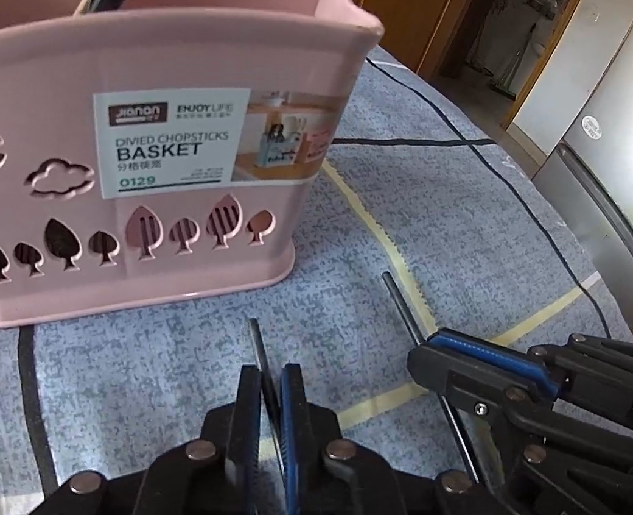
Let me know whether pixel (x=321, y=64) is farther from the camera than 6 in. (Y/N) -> N
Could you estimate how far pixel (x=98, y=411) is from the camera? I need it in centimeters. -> 10.2 cm
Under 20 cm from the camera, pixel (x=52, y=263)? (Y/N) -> Y
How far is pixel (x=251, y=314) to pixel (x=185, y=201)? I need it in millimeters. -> 55 mm
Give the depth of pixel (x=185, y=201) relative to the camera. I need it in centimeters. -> 10.8 cm
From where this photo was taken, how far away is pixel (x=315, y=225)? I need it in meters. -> 0.185 m
